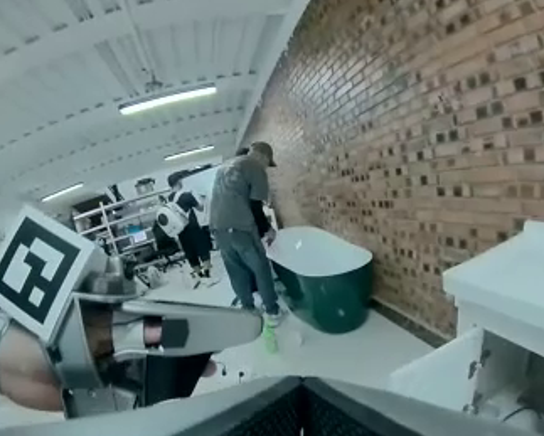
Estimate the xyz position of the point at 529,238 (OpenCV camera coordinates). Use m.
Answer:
(0.823, 0.037, 0.586)

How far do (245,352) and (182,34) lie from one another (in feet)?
10.32

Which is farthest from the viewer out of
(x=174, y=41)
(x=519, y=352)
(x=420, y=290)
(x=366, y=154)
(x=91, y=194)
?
(x=91, y=194)

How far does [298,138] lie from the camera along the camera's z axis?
2.60 meters

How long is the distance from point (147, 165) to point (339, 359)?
20.911 ft

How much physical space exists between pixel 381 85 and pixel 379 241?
3.247 ft

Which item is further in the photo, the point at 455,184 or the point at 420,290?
the point at 420,290

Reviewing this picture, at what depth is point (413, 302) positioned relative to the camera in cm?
139.5

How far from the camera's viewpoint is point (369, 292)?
1.70 metres

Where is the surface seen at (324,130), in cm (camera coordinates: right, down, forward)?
(41.4, -72.4, 203.7)

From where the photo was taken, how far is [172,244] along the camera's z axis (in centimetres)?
600.5

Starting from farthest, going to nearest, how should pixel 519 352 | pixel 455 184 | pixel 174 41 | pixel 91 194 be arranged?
pixel 91 194 > pixel 174 41 > pixel 455 184 > pixel 519 352

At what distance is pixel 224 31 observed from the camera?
258.5 centimetres

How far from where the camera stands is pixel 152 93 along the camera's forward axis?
3.48m

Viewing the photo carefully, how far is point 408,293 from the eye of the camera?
143.5 cm

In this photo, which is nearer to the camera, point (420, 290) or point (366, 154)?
point (420, 290)

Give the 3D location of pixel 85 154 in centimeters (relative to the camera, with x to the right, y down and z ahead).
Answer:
(-394.5, -143.2, 486.7)

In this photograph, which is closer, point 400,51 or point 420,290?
point 400,51

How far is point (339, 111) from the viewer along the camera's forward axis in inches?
69.21

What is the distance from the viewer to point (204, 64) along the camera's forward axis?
10.546 ft

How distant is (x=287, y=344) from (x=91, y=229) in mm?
6649

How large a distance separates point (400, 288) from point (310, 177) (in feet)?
4.72

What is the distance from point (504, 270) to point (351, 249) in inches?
55.23
